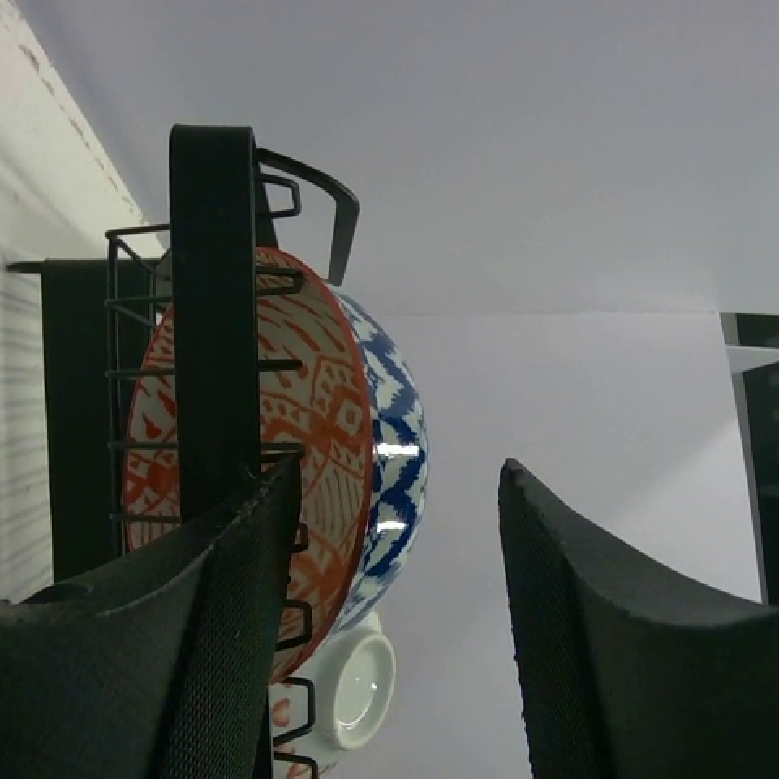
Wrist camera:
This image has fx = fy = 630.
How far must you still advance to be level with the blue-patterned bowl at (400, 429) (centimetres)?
It's 1.3 cm.
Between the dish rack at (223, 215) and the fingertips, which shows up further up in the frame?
In the frame, the dish rack at (223, 215) appears further up.
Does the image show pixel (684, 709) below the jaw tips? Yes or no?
Yes.
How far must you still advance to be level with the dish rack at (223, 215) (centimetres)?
It's 4.5 cm.
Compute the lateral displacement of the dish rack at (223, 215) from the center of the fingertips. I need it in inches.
Maybe 1.5 in left.
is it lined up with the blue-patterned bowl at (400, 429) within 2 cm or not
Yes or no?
Yes
